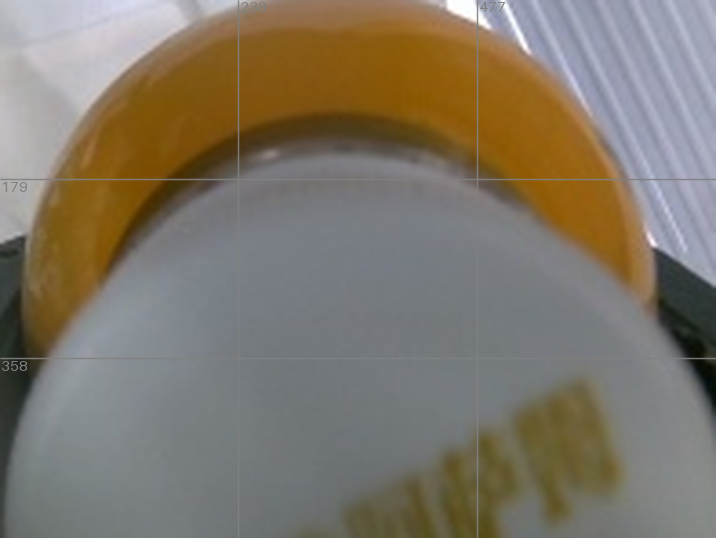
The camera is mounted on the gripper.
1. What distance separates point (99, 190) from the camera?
Looking through the camera, point (99, 190) is about 7.8 cm away.
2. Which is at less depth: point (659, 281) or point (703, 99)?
For point (659, 281) versus point (703, 99), closer to the camera is point (659, 281).
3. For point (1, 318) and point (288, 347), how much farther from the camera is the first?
Relative to point (288, 347), point (1, 318) is further back by 2.6 cm.
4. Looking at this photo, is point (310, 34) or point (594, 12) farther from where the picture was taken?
Seen from the camera, of point (310, 34) and point (594, 12) the further one is point (594, 12).
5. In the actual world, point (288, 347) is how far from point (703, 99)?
The distance of point (288, 347) from point (703, 99) is about 28.4 cm.
